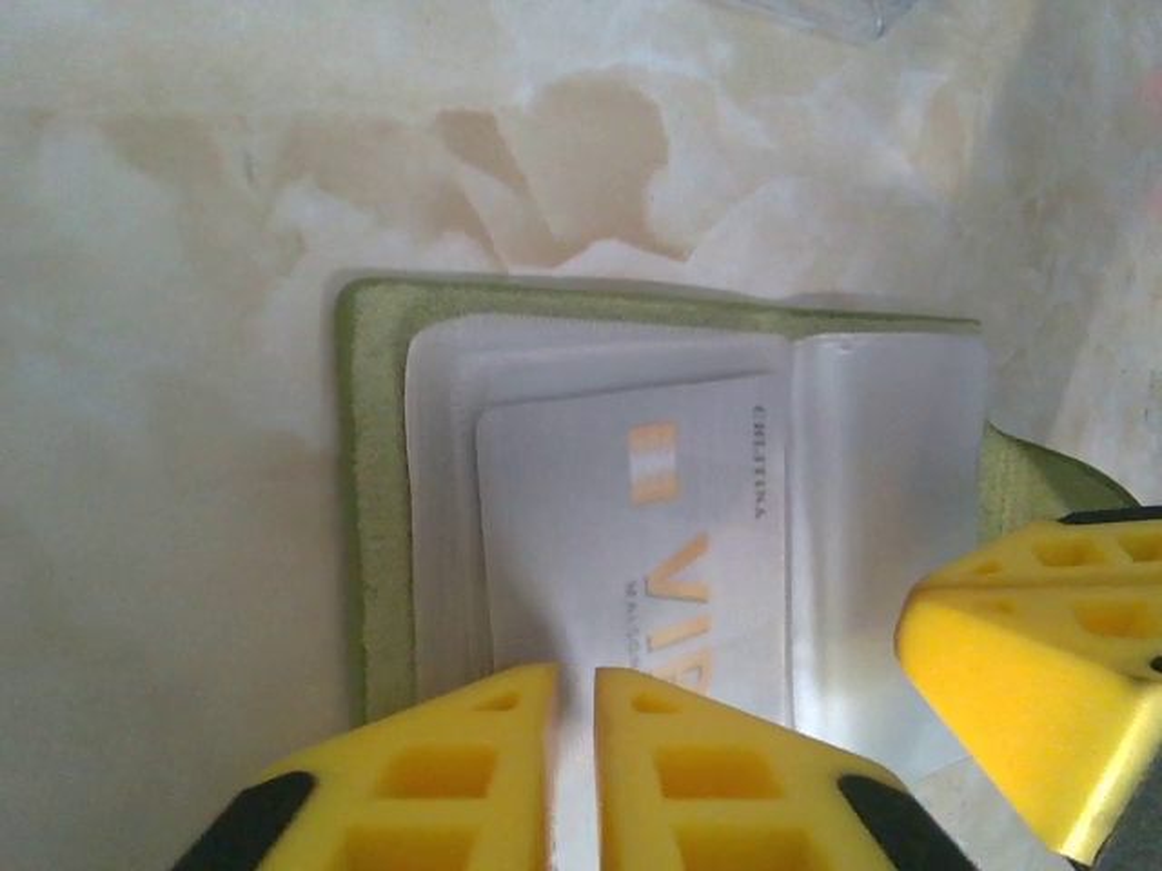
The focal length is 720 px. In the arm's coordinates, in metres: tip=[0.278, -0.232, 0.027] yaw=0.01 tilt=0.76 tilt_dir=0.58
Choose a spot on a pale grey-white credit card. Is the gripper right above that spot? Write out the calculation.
Pale grey-white credit card: pixel (618, 527)
Spot straight below the gripper: (531, 678)
Offset right in the picture ≈ 0.013 m
Offset up in the picture ≈ 0.021 m
Picture right, in the arm's axes = (cos(yaw), sin(yaw)) = (cos(0.01), sin(0.01)) = (1.000, 0.010)
Picture up, in the arm's axes = (-sin(yaw), cos(yaw)) = (-0.010, 1.000)
Move = offset right × picture right + offset up × picture up = 0.013 × (1.000, 0.010) + 0.021 × (-0.010, 1.000) = (0.013, 0.021) m
Goal = tip + move = (0.278, -0.232) + (0.013, 0.021) = (0.291, -0.211) m
Distance to move = √(0.013² + 0.021²) = 0.025 m
Lined up (within 0.02 m)? 0.025 ≥ 0.02, so no
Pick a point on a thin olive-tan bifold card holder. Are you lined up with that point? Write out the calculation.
Thin olive-tan bifold card holder: pixel (373, 545)
Spot straight below the gripper: (531, 678)
Offset right in the picture ≈ -0.022 m
Offset up in the picture ≈ 0.021 m
Picture right, in the arm's axes = (cos(yaw), sin(yaw)) = (cos(0.01), sin(0.01)) = (1.000, 0.010)
Picture up, in the arm's axes = (-sin(yaw), cos(yaw)) = (-0.010, 1.000)
Move = offset right × picture right + offset up × picture up = -0.022 × (1.000, 0.010) + 0.021 × (-0.010, 1.000) = (-0.022, 0.021) m
Goal = tip + move = (0.278, -0.232) + (-0.022, 0.021) = (0.256, -0.211) m
Distance to move = √((-0.022)² + 0.021²) = 0.030 m
Lined up (within 0.02 m)? 0.030 ≥ 0.02, so no
